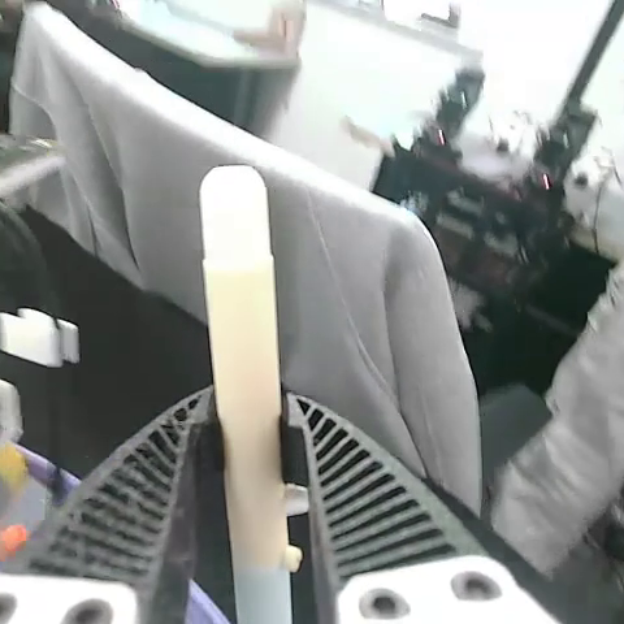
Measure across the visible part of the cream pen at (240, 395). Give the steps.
True size ≈ 1.3 cm
Endpoints: (214, 398), (279, 392)
Size in the image = √((279 − 214)² + (398 − 392)²) = 65 px
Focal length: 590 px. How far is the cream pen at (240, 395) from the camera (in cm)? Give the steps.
Depth = focal length × true size / size in the image = 590 × 1.3 / 65 = 11.8 cm
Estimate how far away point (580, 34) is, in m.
1.579
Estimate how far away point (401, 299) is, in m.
0.448
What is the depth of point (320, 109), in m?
2.148
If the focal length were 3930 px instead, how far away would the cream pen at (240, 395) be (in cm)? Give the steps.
Depth = focal length × true size / size in the image = 3930 × 1.3 / 65 = 78.6 cm
